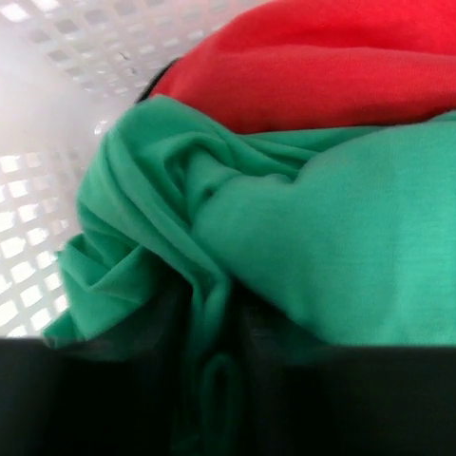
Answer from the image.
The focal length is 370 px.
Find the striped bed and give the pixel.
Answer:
Striped bed not found.
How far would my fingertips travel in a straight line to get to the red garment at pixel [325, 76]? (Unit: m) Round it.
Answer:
0.08
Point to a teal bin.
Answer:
No teal bin in view.
